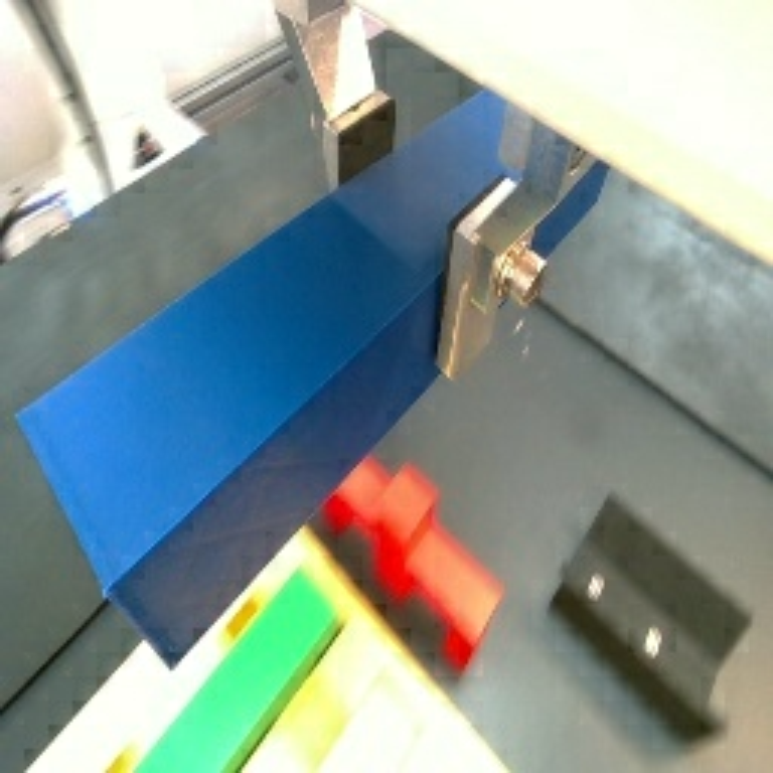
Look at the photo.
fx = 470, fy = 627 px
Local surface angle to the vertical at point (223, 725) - 88°
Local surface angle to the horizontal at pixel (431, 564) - 4°
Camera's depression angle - 52°
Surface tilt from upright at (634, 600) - 87°
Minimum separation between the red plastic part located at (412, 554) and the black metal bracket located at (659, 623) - 42 millimeters
